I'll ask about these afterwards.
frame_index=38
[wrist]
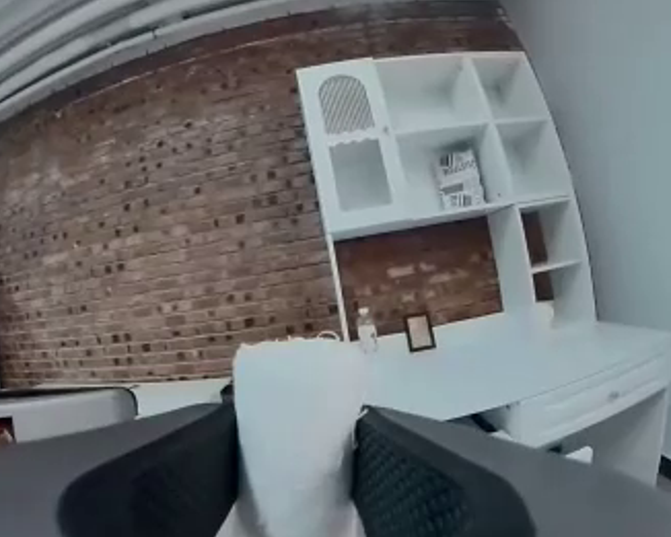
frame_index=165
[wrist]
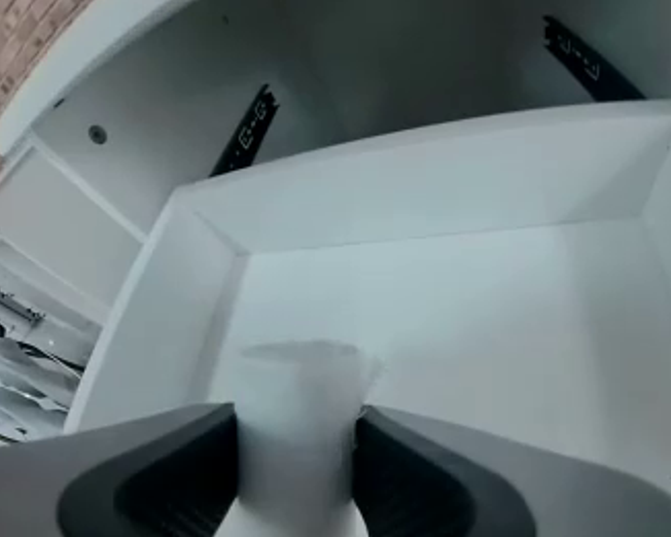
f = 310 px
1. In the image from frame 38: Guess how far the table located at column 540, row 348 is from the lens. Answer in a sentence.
Measured from the camera, the table located at column 540, row 348 is 94.9 centimetres away.
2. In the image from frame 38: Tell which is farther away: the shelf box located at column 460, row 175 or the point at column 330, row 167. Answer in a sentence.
Between the shelf box located at column 460, row 175 and the point at column 330, row 167, the one lying at greater depth is the shelf box located at column 460, row 175.
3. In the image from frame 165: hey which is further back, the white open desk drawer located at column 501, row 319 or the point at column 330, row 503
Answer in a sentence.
Of the white open desk drawer located at column 501, row 319 and the point at column 330, row 503, the one sitting further away is the white open desk drawer located at column 501, row 319.
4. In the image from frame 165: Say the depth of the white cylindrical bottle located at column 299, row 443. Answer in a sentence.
The white cylindrical bottle located at column 299, row 443 appears at a camera distance of 9.0 centimetres.
